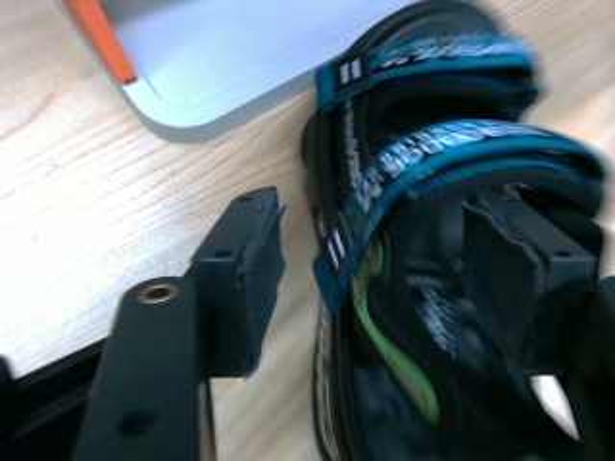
Estimate the distance from the camera to the sandal located at (419, 241). -> Around 3.8 inches.
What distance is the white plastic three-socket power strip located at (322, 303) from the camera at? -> I can't tell, because I don't see any white plastic three-socket power strip.
From where this photo was taken, how far away is pixel (379, 385)? -> Around 3.9 inches.
distance camera pixel (396, 206) -> Around 3.7 inches.
